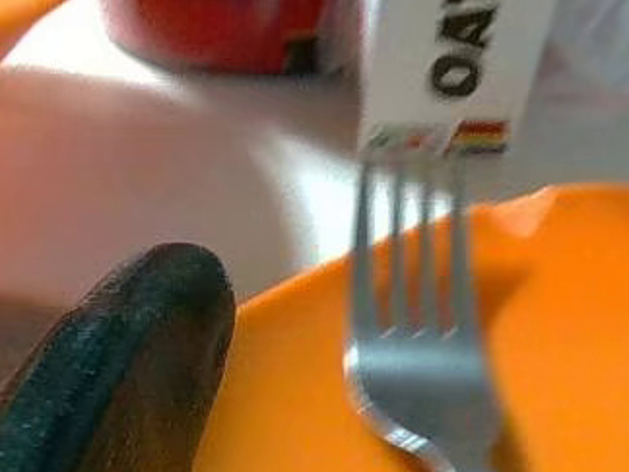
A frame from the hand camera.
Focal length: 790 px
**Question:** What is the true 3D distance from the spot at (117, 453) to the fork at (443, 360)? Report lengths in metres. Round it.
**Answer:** 0.08 m.

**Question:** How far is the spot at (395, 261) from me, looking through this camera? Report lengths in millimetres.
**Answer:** 159 mm.

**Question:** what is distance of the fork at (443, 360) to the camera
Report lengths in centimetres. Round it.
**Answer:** 14 cm.

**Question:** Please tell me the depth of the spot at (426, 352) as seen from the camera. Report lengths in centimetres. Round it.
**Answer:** 14 cm.

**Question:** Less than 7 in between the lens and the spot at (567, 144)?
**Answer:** Nope.

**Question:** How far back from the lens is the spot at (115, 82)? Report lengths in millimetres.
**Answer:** 244 mm.

